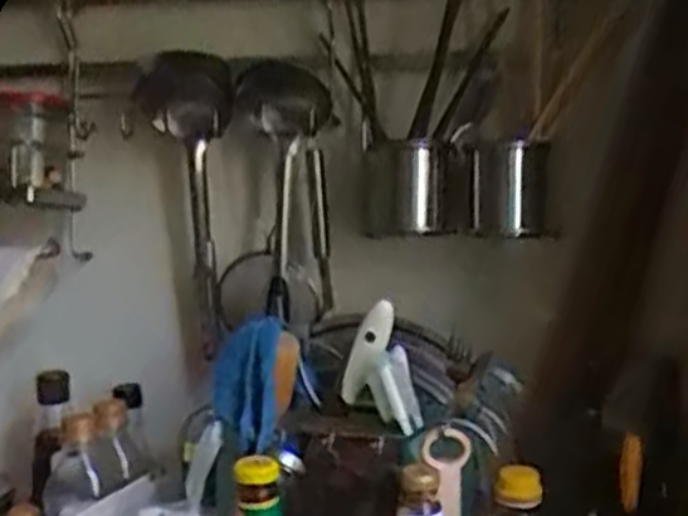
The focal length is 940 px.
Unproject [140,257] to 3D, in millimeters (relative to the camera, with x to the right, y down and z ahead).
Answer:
(-231, -1, 1075)

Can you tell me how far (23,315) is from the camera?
100.6cm

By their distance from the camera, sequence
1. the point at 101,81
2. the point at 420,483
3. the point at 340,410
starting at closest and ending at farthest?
the point at 420,483, the point at 340,410, the point at 101,81

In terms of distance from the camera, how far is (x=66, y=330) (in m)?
1.120

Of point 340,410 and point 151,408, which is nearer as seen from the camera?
point 340,410

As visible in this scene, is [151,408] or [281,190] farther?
[151,408]

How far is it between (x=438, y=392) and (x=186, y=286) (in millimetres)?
302

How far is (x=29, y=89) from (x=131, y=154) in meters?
0.128

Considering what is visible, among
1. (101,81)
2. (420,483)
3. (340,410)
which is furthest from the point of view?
(101,81)

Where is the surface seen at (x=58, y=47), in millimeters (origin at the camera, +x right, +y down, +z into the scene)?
(-306, -226, 1019)

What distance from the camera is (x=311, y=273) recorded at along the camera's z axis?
1.001 m

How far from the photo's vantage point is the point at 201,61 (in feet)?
3.074

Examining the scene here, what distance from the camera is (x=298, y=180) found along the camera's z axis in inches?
38.27

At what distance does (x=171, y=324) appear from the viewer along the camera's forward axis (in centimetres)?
106.2

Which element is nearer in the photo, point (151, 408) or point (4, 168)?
point (4, 168)

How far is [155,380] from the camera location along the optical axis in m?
1.080

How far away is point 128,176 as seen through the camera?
1.064 meters

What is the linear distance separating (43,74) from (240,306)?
32.4 centimetres

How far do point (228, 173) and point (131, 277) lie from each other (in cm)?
19.0

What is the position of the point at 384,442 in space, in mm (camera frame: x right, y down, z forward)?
(36, 164, 833)

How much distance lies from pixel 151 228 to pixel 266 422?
0.309 meters

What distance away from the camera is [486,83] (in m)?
0.967

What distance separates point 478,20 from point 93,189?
1.572 feet
